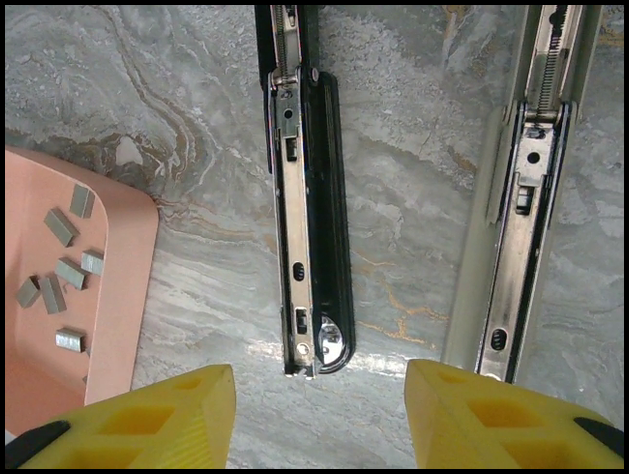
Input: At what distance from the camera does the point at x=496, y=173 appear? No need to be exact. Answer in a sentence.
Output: Its depth is about 0.15 meters.
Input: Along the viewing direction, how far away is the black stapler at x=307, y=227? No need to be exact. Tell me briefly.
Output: 0.17 meters or so.
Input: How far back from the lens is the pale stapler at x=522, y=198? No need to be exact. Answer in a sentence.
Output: It's 0.14 meters away.
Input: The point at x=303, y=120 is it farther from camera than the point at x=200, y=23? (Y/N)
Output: N.
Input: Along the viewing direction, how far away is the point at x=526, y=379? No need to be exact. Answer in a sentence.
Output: It's about 0.17 meters away.
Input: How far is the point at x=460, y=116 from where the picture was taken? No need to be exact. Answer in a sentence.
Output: The depth is 0.17 meters.
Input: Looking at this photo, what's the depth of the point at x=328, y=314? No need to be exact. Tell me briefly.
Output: Somewhere near 0.19 meters.
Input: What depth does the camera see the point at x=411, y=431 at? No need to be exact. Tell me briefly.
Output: Around 0.09 meters.
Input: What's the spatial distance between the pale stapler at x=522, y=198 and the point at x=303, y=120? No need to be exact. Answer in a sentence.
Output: It comes to 0.09 meters.
